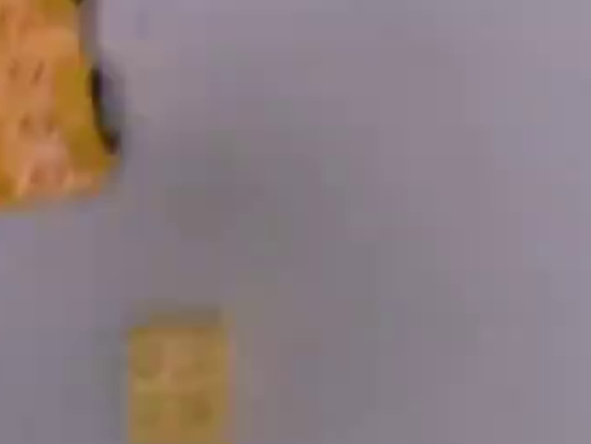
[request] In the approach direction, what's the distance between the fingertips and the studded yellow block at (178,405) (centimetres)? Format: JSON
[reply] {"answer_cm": 9.1}
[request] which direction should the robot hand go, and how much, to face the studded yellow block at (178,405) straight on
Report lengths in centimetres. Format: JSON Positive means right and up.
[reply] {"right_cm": -3.8, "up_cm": -10.0}
